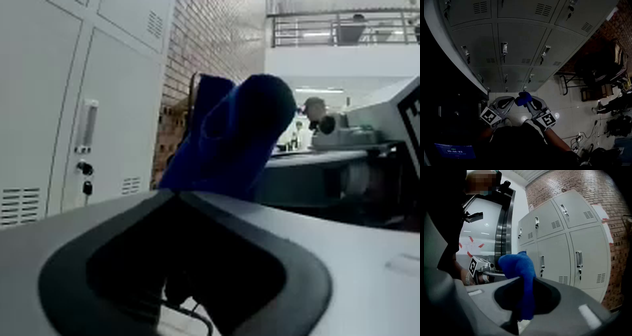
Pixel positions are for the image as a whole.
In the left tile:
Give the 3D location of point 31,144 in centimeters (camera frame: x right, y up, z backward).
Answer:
(-28.2, 1.9, -32.8)

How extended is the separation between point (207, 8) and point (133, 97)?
190.4 centimetres

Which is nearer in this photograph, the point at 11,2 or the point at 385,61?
the point at 11,2

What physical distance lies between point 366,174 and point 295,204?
2.26 inches

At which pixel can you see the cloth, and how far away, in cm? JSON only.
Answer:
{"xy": [226, 133], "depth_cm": 11.9}

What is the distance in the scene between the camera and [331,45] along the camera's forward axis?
15.989ft

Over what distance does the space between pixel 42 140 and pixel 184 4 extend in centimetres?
168.2

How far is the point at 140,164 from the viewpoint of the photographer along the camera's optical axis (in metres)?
0.633

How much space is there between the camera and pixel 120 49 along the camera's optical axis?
0.458 metres

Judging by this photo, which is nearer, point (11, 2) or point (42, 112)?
point (11, 2)

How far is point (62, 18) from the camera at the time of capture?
0.998 ft

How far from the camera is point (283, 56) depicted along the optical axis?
5.184 meters

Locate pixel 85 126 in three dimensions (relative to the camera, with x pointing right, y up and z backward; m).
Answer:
(-0.241, 0.069, -0.427)

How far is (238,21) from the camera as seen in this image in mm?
2840

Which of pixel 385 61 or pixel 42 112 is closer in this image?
pixel 42 112

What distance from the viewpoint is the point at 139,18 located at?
19.15 inches

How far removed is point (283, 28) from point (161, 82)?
5849mm

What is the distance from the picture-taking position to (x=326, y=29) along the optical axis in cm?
479.8
